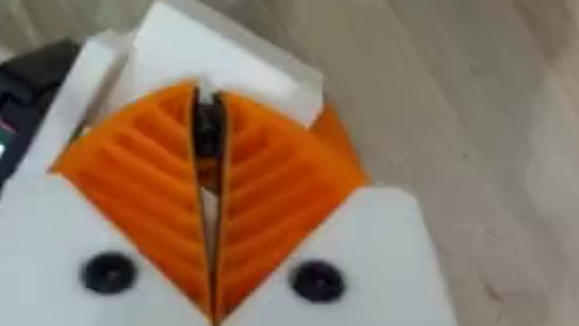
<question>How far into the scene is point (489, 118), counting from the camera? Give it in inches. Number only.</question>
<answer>14.5</answer>
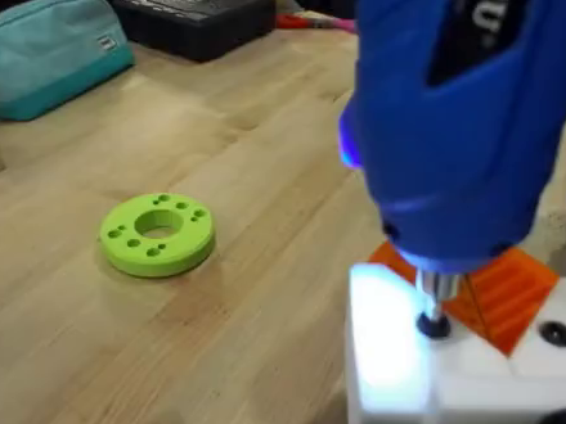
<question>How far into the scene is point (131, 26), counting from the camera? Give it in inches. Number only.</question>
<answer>29.3</answer>
